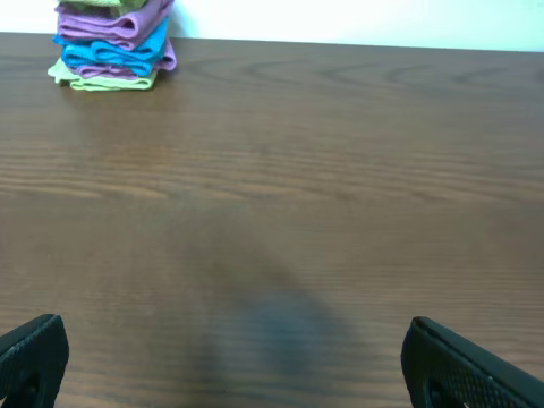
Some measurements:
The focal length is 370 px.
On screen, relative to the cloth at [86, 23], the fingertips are lower.
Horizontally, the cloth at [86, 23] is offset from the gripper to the left.
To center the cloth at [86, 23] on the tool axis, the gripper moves 0.158 m to the left and 0.074 m up.
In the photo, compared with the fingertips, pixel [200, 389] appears lower.
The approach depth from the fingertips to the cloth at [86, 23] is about 0.373 m.
